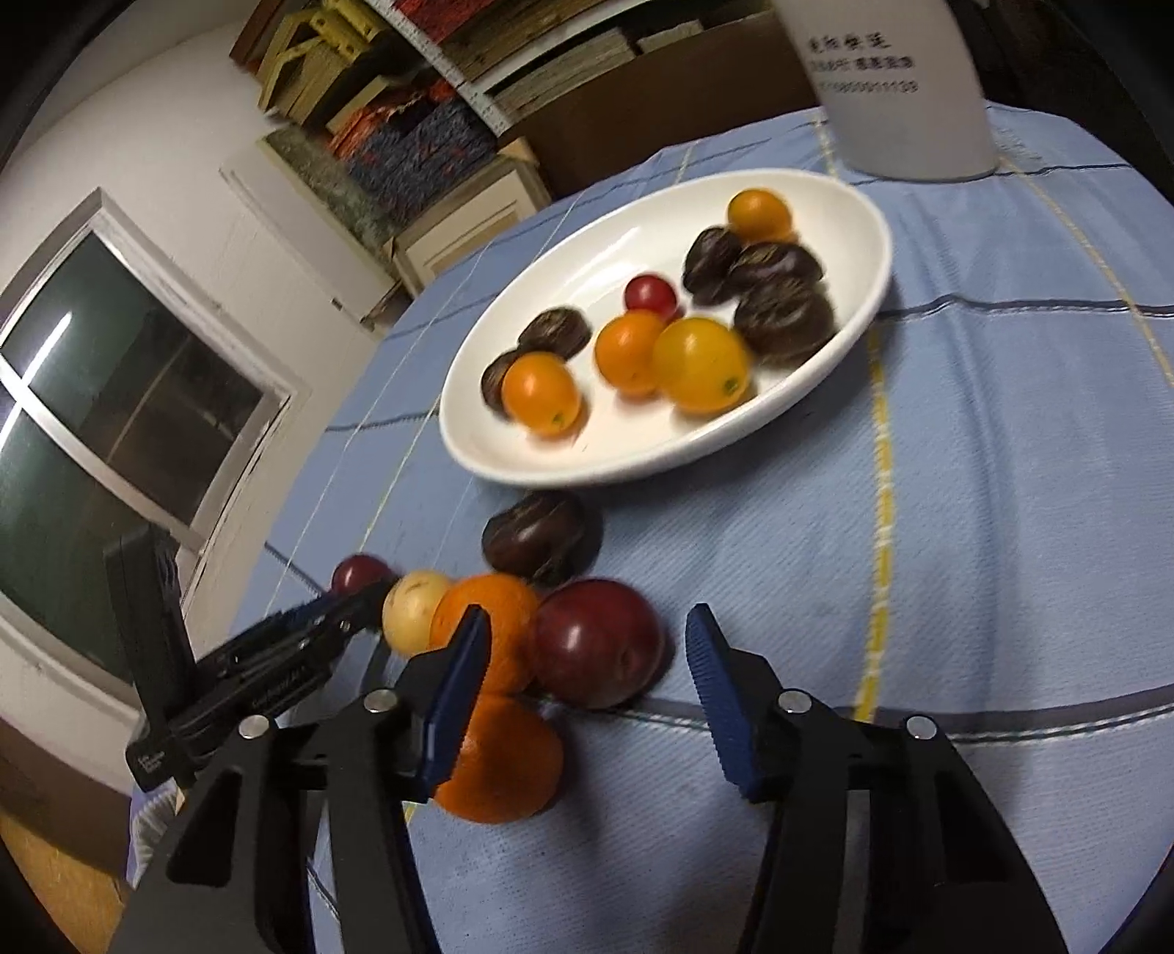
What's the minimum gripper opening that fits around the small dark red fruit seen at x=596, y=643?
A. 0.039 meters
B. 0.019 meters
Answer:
A
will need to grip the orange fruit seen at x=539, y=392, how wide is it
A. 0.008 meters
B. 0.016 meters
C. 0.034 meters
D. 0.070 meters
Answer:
C
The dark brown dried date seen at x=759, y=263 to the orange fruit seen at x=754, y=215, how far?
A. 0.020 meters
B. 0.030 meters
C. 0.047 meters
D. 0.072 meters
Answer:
C
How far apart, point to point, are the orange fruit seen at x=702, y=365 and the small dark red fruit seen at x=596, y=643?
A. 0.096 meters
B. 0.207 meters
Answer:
A
